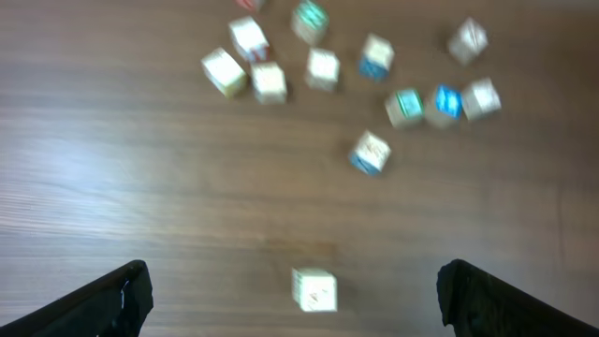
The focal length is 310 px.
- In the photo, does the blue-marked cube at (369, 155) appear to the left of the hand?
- No.
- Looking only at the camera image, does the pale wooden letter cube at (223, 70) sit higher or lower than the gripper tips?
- Higher.
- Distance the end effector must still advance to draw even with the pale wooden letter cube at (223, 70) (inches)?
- 11.0 in.
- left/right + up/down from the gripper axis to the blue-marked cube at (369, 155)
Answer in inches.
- 3.0 in right / 2.4 in down.
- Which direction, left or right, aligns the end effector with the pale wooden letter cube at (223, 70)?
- Left.
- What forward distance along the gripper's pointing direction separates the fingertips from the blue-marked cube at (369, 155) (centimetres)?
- 23.7 cm.
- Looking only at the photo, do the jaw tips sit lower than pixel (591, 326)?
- No.
